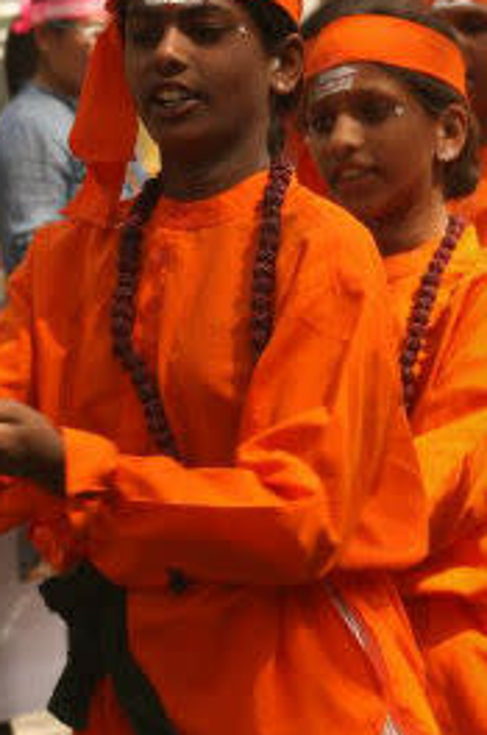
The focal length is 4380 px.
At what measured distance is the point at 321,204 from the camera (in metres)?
5.89

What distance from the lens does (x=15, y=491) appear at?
19.2 feet

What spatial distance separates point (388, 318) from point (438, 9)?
11.2 feet

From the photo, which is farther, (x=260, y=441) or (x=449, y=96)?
(x=449, y=96)

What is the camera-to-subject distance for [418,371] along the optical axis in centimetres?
670

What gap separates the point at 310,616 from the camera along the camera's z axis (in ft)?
18.9

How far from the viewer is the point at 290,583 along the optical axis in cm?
551

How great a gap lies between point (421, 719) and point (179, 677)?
434 mm

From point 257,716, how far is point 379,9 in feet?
5.95

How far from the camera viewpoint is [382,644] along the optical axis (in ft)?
19.4

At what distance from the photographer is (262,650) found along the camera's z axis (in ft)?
18.6

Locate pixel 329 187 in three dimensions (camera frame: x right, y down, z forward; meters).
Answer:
(0.14, -0.29, 7.04)

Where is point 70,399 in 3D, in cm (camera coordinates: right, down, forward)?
(-23, 4, 596)

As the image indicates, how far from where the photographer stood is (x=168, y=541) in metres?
5.43

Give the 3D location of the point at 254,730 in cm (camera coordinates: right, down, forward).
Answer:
(1, 47, 565)

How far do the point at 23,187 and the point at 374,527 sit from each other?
7.53m

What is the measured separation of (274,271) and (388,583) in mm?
530

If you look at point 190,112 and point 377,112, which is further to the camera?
point 377,112

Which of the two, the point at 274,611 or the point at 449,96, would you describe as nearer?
the point at 274,611

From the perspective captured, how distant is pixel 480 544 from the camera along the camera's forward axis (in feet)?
22.2

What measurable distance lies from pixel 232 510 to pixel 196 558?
0.12 metres
